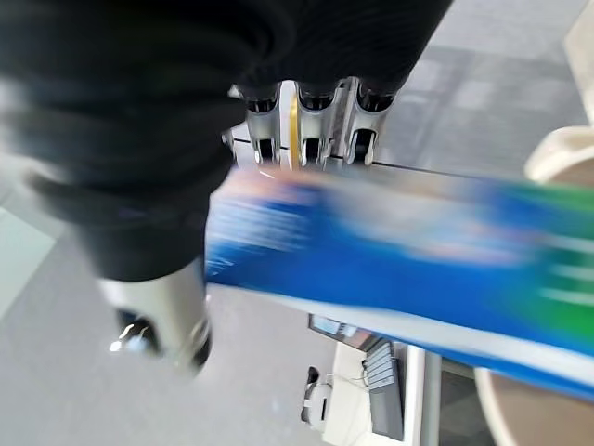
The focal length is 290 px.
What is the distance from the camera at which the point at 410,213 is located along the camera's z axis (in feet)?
0.489

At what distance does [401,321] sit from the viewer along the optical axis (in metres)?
0.116

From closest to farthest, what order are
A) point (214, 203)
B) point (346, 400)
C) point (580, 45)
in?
point (214, 203)
point (580, 45)
point (346, 400)

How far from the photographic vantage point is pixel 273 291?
132mm

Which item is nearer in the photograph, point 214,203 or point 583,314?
point 583,314

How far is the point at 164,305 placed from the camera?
10.9cm

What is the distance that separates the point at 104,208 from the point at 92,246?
19 mm

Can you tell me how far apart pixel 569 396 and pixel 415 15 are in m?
0.212

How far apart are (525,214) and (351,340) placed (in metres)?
0.913

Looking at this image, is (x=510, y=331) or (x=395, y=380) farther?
(x=395, y=380)

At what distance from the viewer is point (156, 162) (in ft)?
0.214

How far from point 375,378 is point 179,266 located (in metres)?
0.901

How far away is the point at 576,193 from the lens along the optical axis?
3.91 inches

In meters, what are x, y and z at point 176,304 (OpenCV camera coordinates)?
(-0.040, 0.025, 0.110)

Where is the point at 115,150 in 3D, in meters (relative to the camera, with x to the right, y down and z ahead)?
(-0.035, -0.018, 0.061)

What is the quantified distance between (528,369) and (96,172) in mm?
154

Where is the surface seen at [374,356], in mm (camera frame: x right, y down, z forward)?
(270, 351, 861)

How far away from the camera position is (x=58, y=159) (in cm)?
6.5

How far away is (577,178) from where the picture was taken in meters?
0.151

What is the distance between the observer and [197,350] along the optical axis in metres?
0.135

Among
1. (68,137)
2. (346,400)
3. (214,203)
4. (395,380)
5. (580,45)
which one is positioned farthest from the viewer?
(346,400)

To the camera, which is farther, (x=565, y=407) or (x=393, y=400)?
(x=393, y=400)

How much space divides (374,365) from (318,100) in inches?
34.89
